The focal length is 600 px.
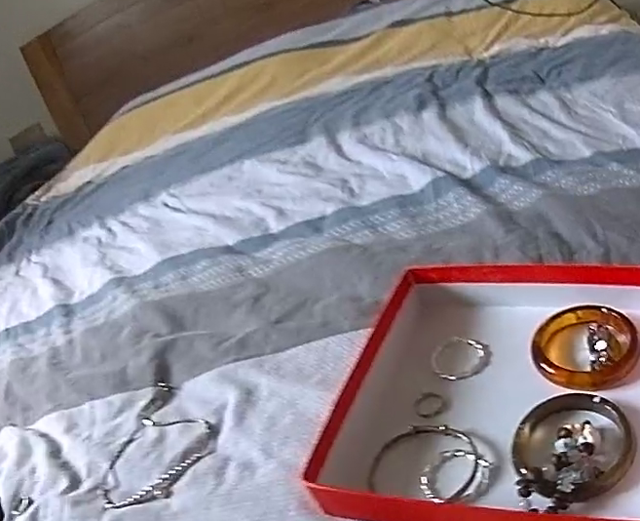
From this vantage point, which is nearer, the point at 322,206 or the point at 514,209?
the point at 514,209

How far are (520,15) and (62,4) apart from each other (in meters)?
1.495

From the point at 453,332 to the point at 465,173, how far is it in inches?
11.73

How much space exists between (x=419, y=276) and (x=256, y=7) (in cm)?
156.2

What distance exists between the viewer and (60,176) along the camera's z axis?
1.670 m

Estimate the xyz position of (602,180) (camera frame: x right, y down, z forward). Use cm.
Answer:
(28.2, -9.2, 56.6)

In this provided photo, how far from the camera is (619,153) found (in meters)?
0.616

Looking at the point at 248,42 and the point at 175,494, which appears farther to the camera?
the point at 248,42

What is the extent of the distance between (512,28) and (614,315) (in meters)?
1.114

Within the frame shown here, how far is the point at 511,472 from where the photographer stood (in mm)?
319

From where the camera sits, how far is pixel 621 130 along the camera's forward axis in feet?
2.219

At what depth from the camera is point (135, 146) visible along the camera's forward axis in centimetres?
152.5

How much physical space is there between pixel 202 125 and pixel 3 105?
114.5cm

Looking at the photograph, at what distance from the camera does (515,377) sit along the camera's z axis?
1.252ft

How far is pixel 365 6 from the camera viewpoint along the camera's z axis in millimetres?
1648

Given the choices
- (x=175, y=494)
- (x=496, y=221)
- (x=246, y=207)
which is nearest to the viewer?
(x=175, y=494)

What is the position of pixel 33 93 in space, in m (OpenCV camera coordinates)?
(-1.074, -0.670, 2.019)

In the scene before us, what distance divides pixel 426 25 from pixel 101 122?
1184 millimetres

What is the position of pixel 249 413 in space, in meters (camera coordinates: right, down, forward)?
(-0.056, 0.117, 0.458)

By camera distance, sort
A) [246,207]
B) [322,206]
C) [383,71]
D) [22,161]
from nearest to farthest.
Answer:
[322,206]
[246,207]
[383,71]
[22,161]

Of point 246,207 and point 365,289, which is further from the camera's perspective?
point 246,207

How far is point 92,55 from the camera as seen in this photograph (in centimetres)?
189.7

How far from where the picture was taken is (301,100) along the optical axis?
1310 millimetres
